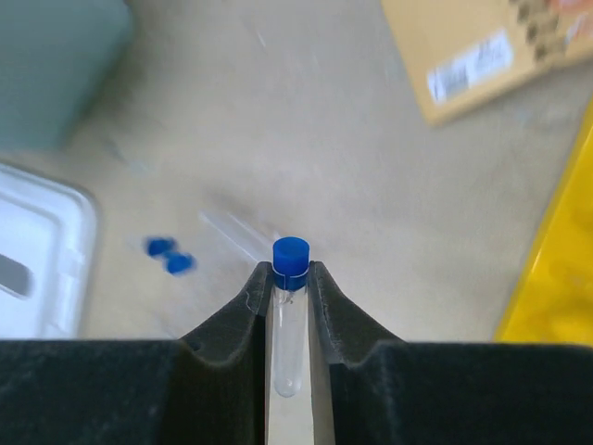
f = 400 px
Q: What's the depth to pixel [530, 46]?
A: 22.3 centimetres.
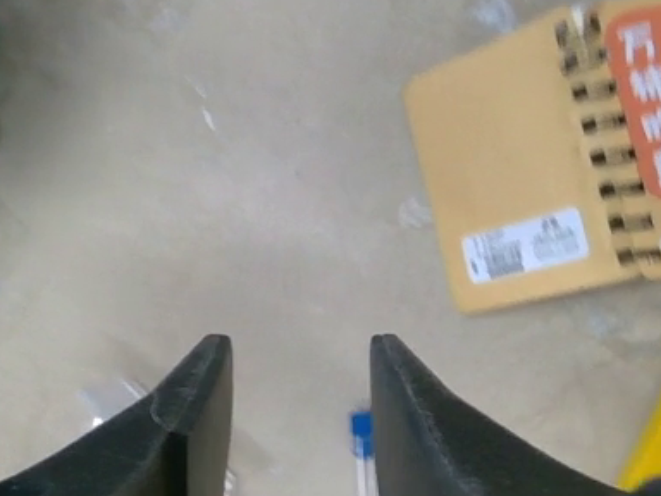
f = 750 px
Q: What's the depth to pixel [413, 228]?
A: 32.7 centimetres.
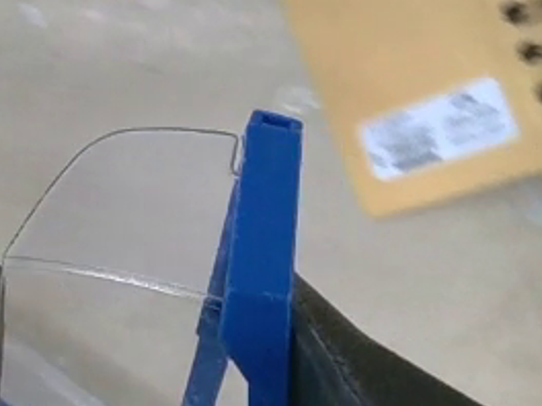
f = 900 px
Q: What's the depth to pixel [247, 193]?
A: 13.2 centimetres.
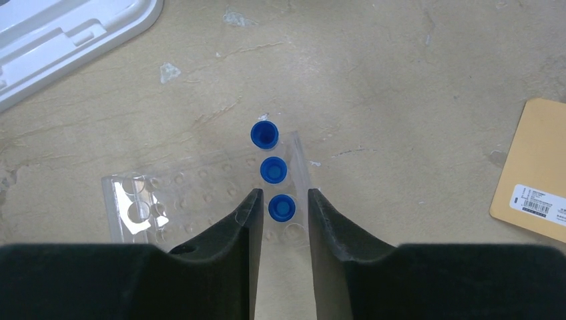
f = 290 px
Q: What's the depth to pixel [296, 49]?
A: 23.5 centimetres.
